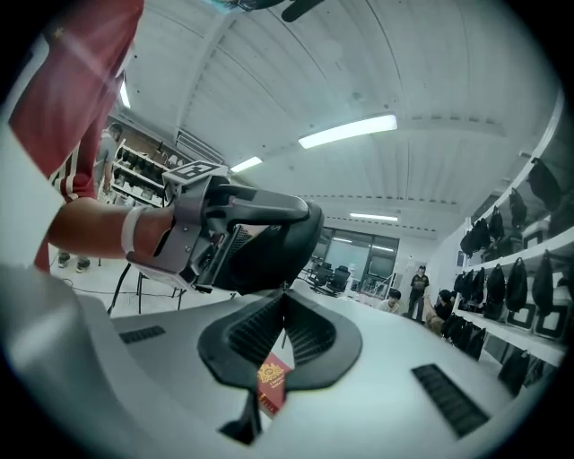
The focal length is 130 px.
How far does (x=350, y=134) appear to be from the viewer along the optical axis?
125.1cm

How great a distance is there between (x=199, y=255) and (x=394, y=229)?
5031 mm

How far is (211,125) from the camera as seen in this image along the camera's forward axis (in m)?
2.219

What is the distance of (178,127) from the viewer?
2.211m

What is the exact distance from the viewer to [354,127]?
3.777ft

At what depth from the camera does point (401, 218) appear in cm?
315.1

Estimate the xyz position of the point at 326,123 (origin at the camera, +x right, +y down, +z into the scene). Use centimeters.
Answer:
(56.5, -141.3, 158.6)

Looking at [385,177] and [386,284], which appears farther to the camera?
[386,284]

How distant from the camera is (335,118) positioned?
1.468 m

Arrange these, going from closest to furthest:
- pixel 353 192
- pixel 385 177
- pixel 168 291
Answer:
pixel 168 291
pixel 385 177
pixel 353 192

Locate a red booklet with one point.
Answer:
(272, 381)

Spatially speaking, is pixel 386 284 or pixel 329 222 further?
pixel 329 222

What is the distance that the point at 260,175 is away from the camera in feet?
12.662

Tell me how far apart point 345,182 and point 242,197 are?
312.7cm

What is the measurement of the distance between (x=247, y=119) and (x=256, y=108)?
0.331 meters

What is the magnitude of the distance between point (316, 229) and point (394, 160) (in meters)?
2.463

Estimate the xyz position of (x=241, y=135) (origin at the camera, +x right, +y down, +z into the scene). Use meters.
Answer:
(-0.901, -1.790, 2.371)

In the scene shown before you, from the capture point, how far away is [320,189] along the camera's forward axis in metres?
3.528
